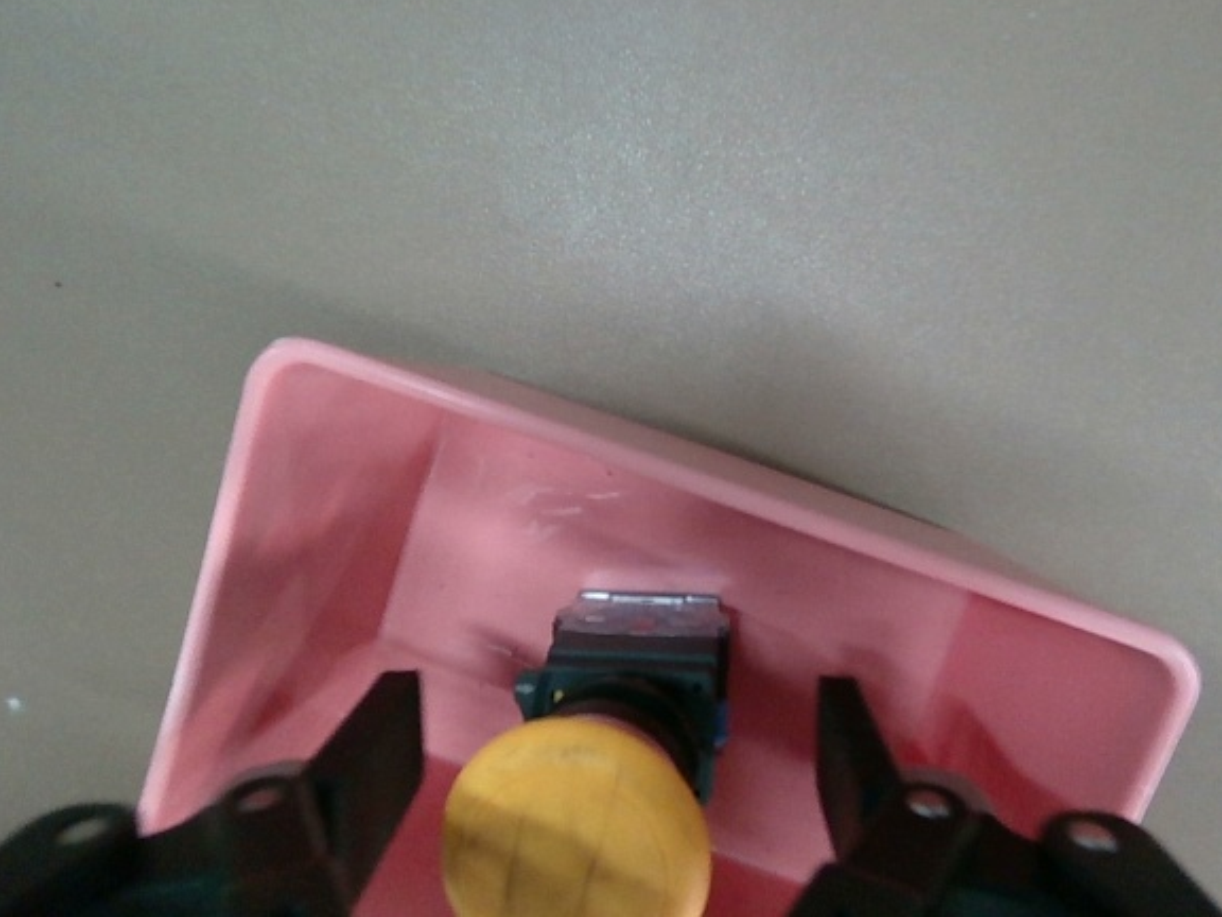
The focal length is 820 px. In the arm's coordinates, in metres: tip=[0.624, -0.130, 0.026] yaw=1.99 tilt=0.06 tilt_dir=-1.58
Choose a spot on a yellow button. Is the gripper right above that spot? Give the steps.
Yellow button: pixel (584, 833)
Spot straight below the gripper: (625, 709)
Offset right in the image ≈ 0.000 m
Offset up in the image ≈ 0.008 m (as if seen from straight overhead; perspective puts the point's pixel below the landing spot)
Image right, in the arm's axes = (cos(yaw), sin(yaw)) = (cos(1.99), sin(1.99)) = (-0.407, 0.913)
Image up, in the arm's axes = (-sin(yaw), cos(yaw)) = (-0.913, -0.407)
Move = offset right × image right + offset up × image up = 0.000 × (-0.407, 0.913) + 0.008 × (-0.913, -0.407) = (-0.007, -0.003) m
New position = tip + move = (0.624, -0.130) + (-0.007, -0.003) = (0.617, -0.133) m
Length of the move = √((-0.007)² + (-0.003)²) = 0.008 m
Lined up (within 0.02 m)? 0.008 < 0.02, so yes
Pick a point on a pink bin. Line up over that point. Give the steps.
Pink bin: pixel (315, 538)
Spot straight below the gripper: (625, 709)
Offset right in the image ≈ -0.053 m
Offset up in the image ≈ 0.039 m
Image right, in the arm's axes = (cos(yaw), sin(yaw)) = (cos(1.99), sin(1.99)) = (-0.407, 0.913)
Image up, in the arm's axes = (-sin(yaw), cos(yaw)) = (-0.913, -0.407)
Move = offset right × image right + offset up × image up = -0.053 × (-0.407, 0.913) + 0.039 × (-0.913, -0.407) = (-0.014, -0.064) m
New position = tip + move = (0.624, -0.130) + (-0.014, -0.064) = (0.610, -0.194) m
Length of the move = √((-0.014)² + (-0.064)²) = 0.066 m
Lined up already (within 0.02 m)? 0.066 ≥ 0.02, so no
